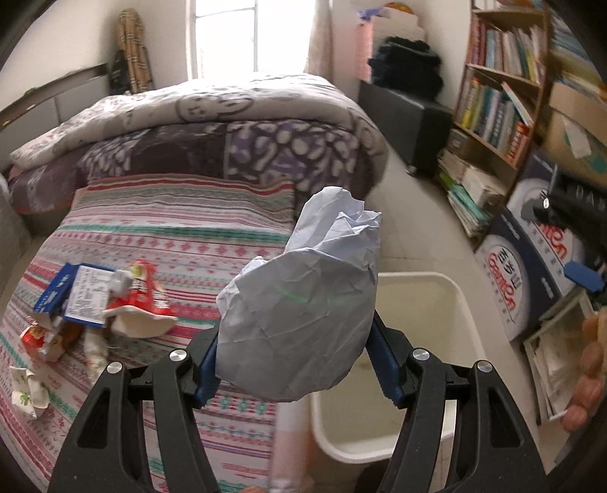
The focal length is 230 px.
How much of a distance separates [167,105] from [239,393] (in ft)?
2.157

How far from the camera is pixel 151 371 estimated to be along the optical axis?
0.063 meters

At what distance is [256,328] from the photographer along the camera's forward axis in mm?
80

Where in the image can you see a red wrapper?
(142,289)

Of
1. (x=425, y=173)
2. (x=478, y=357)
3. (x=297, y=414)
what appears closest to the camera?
(x=297, y=414)

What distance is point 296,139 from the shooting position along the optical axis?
43.7 cm

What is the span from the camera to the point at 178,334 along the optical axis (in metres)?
0.228

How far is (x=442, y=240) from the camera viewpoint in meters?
0.760

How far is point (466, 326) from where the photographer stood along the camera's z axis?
0.818ft

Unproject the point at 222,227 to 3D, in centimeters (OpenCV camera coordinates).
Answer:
(-11.5, -3.5, 33.6)

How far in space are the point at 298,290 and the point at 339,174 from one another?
16.33 inches

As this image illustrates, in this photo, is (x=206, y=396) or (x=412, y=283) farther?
(x=412, y=283)

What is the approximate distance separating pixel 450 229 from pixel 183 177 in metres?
0.942

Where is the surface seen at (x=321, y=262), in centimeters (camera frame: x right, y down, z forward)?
(0.8, 0.4, 8.4)

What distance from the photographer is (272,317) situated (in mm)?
80

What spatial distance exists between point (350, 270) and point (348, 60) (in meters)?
2.540

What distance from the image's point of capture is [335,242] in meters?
0.090

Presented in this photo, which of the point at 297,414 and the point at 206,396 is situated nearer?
the point at 206,396

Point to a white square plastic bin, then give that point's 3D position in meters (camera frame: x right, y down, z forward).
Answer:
(460, 304), at (0.231, 0.076, 0.270)
